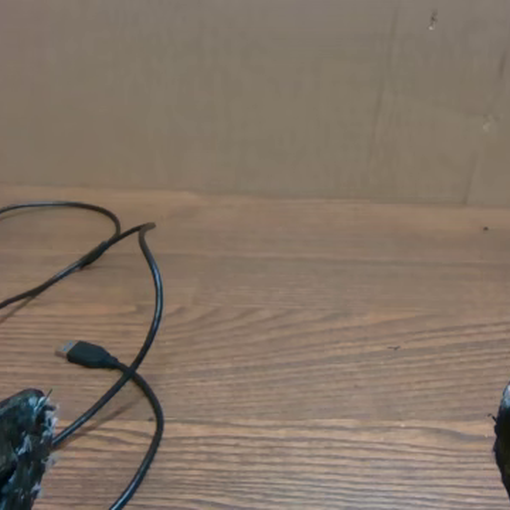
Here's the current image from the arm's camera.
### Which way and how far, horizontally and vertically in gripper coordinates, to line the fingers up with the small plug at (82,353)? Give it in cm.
Move the gripper 14.3 centimetres to the left and 13.7 centimetres down.

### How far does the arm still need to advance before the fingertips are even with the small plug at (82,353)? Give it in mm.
196 millimetres from the fingertips.

